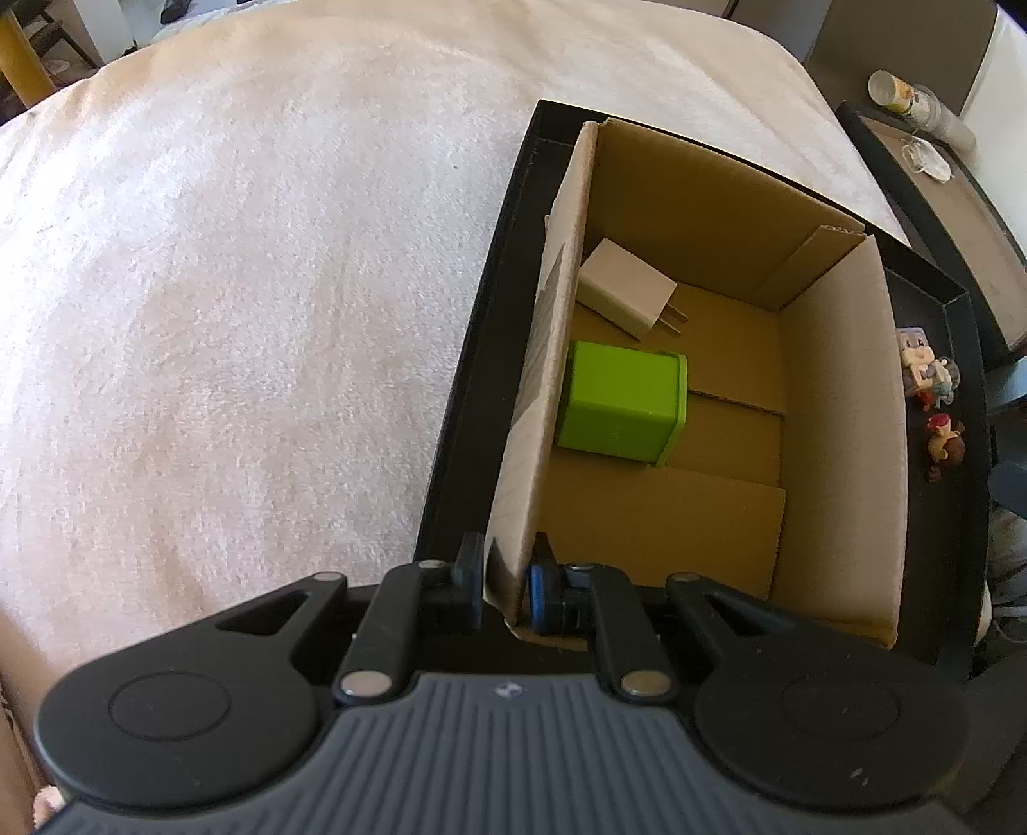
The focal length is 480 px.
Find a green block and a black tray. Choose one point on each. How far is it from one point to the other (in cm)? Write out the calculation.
Green block: pixel (622, 401), depth ≈ 18.5 cm
Black tray: pixel (493, 372), depth ≈ 23.2 cm
Gap across the image ≈ 5.4 cm
Depth gap = 23.2 - 18.5 = 4.7 cm
Straight-line distance = √(gap across the image² + depth gap²) = √(5.4² + 4.7²) = 7.2 cm
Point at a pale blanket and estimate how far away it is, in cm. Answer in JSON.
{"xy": [248, 224], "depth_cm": 24.8}
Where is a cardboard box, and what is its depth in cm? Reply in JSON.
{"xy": [778, 494], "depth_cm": 21.9}
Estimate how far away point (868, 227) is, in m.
0.27
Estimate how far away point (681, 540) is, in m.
0.21
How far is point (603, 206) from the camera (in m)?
0.21
